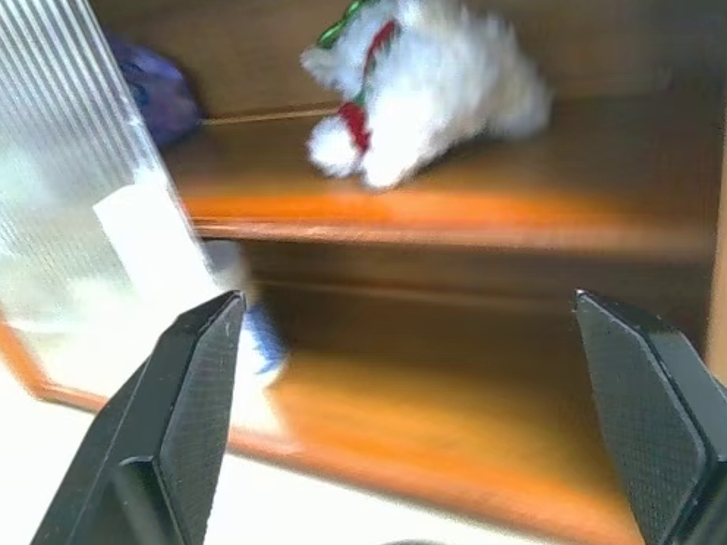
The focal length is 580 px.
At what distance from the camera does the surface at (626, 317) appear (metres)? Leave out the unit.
0.10
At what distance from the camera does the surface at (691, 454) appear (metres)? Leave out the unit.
0.07
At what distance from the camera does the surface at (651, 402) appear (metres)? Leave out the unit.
0.08
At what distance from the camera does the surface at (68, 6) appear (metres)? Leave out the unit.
0.25
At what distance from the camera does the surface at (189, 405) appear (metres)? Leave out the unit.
0.08
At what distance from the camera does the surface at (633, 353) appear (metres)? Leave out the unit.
0.09
